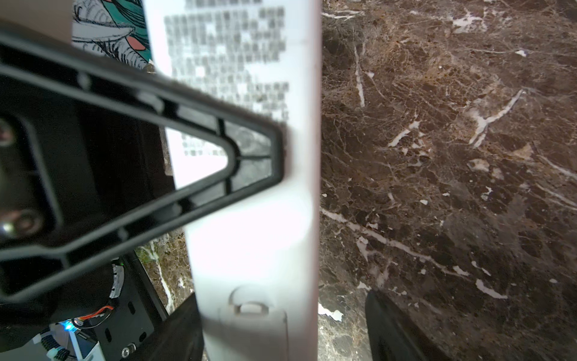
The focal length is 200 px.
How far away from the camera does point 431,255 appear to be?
18.3 cm

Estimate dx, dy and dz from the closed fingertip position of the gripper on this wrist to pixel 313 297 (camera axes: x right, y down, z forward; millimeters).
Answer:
(11, -14, -22)

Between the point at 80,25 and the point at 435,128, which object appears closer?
the point at 435,128

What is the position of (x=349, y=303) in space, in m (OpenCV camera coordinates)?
(0.060, 0.103, 0.191)

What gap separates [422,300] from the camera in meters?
0.18

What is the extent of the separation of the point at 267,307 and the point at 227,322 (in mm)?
17

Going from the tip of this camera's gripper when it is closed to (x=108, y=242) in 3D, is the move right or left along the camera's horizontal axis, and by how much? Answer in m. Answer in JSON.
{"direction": "left", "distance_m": 0.048}

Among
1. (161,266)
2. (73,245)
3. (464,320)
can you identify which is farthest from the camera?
(161,266)

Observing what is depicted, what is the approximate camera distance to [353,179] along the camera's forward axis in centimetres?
21.9

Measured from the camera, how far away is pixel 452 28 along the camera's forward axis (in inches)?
9.12

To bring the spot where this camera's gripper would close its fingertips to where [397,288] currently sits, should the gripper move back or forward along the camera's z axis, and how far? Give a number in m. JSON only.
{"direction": "forward", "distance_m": 0.090}

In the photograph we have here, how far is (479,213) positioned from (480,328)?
0.288 feet

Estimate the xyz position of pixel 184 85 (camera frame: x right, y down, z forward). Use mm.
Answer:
(-28, -26, 55)

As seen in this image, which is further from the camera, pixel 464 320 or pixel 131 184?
pixel 464 320

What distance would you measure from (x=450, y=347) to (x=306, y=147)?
0.21 metres

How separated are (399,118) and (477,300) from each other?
171 mm

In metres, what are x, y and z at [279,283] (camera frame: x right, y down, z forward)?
(-0.002, 0.031, 0.069)

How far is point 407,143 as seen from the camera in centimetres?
21.3

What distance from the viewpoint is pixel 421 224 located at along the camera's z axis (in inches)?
7.54

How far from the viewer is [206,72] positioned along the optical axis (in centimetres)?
5.4

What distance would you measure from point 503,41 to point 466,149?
0.12m

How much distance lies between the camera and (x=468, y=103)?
207 mm

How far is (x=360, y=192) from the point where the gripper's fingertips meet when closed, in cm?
15.1

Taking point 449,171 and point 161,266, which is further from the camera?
point 161,266

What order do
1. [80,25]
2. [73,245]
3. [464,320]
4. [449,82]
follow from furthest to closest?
[80,25] > [449,82] > [464,320] > [73,245]

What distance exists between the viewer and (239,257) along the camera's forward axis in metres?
0.07

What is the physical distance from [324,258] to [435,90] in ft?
0.68
